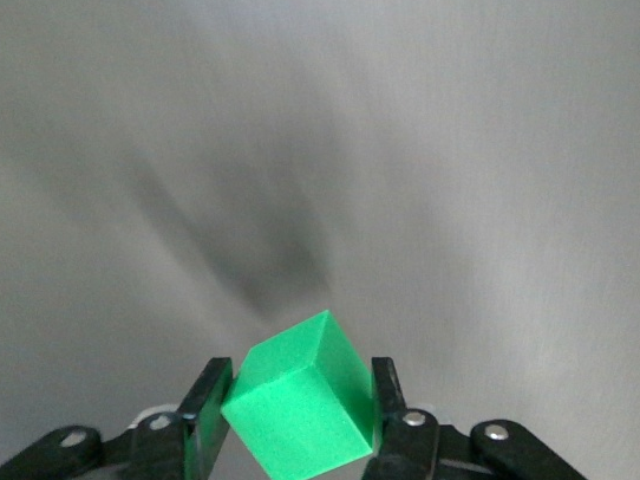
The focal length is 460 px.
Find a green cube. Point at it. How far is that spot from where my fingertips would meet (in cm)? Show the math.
Where the fingertips would meet: pixel (302, 401), depth: about 16.4 cm
Green cube: pixel (296, 406), depth: about 13.6 cm
Ahead = object depth - fingertip depth = 13.6 - 16.4 = -2.8 cm
Right of the fingertips: about 0.0 cm
Down from the fingertips: about -1.0 cm
Straight-line distance = sqrt(ahead^2 + right^2 + down^2) = sqrt((-2.8)^2 + 0.0^2 + (-1.0)^2) = 3.0 cm
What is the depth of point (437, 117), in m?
0.179
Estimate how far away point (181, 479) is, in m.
0.088
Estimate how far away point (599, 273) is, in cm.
19.7
